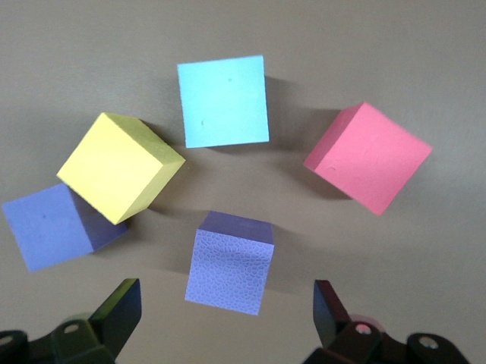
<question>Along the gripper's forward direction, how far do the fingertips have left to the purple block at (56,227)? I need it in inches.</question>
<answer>3 inches</answer>
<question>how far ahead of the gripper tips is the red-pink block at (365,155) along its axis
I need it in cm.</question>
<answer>5 centimetres</answer>
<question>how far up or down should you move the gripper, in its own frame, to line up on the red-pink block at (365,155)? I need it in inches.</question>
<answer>up 3 inches</answer>
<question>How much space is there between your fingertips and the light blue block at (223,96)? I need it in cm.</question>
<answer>13 centimetres</answer>
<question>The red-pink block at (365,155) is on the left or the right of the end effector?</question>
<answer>right</answer>
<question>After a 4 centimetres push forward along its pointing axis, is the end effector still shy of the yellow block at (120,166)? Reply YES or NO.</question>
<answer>YES</answer>
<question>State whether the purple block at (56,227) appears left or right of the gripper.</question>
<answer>left</answer>
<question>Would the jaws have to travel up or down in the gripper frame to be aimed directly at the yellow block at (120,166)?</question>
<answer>up</answer>
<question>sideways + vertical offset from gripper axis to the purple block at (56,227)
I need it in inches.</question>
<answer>left 6 inches and up 1 inch</answer>
